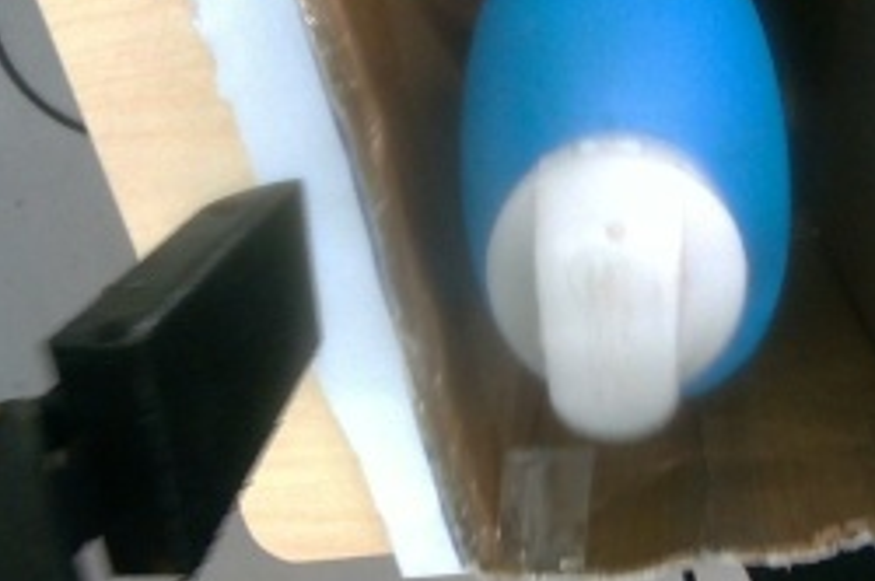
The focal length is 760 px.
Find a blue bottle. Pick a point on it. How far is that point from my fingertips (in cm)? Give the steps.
Where the fingertips would meet: pixel (604, 250), depth ~ 11.4 cm
Blue bottle: pixel (624, 120), depth ~ 10.3 cm
Ahead = object depth - fingertip depth = 10.3 - 11.4 = -1.1 cm
Right of the fingertips ~ 0.2 cm
Down from the fingertips ~ -1.8 cm
Straight-line distance = sqrt(ahead**2 + right**2 + down**2) = sqrt((-1.1)**2 + 0.2**2 + (-1.8)**2) = 2.1 cm
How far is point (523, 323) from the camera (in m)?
0.10
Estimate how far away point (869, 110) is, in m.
0.16
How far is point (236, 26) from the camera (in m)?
0.30
